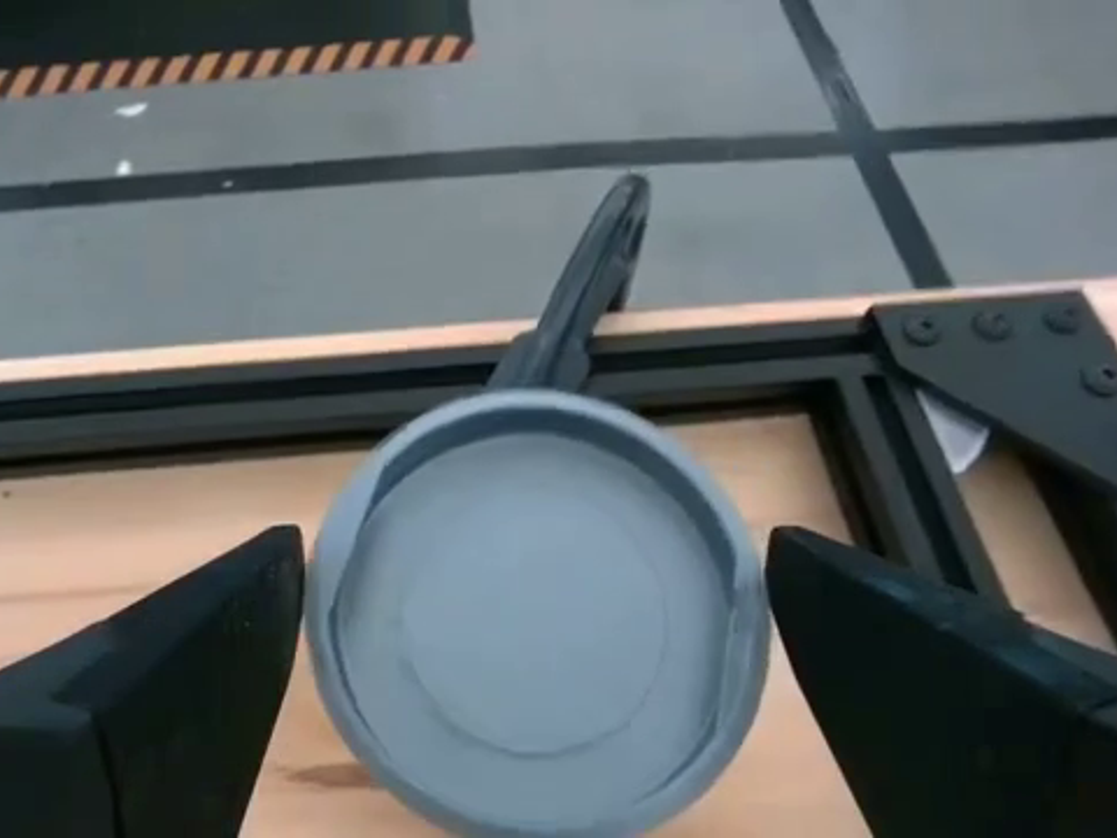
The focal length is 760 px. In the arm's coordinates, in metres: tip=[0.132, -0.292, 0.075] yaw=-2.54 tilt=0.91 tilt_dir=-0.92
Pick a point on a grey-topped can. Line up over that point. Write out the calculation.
Grey-topped can: pixel (536, 611)
Spot straight below the gripper: (549, 562)
Gap right in the image ≈ -0.002 m
Gap up in the image ≈ -0.007 m
Image right, in the arm's axes = (cos(yaw), sin(yaw)) = (cos(-2.54), sin(-2.54)) = (-0.824, -0.566)
Image up, in the arm's axes = (-sin(yaw), cos(yaw)) = (0.566, -0.824)
Move = gap right × image right + gap up × image up = -0.002 × (-0.824, -0.566) + (-0.007) × (0.566, -0.824) = (-0.002, 0.007) m
Goal = tip + move = (0.132, -0.292) + (-0.002, 0.007) = (0.130, -0.285) m
Length of the move = √((-0.002)² + 0.007²) = 0.007 m
Lined up before moving (within 0.02 m)? 0.007 < 0.02, so yes
